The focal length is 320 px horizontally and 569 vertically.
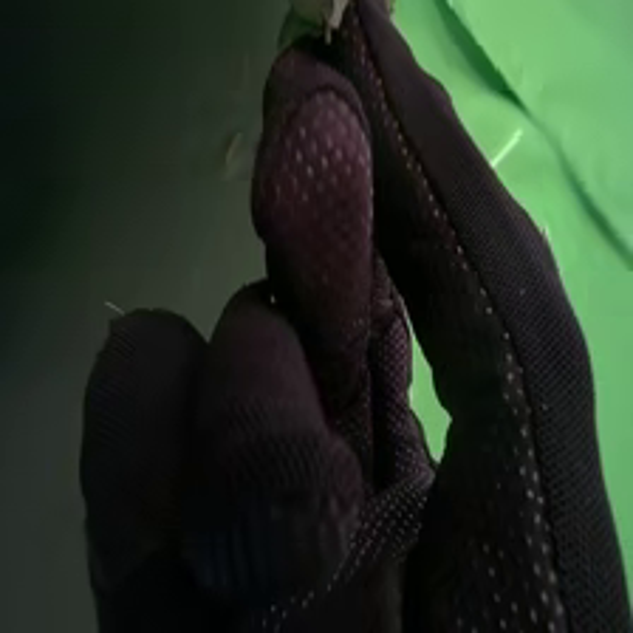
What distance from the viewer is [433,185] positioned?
0.065 meters

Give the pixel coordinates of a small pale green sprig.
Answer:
[315,12]

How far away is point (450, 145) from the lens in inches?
2.66

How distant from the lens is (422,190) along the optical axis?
6.6cm

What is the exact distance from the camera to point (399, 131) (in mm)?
69

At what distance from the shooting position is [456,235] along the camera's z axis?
0.207 feet
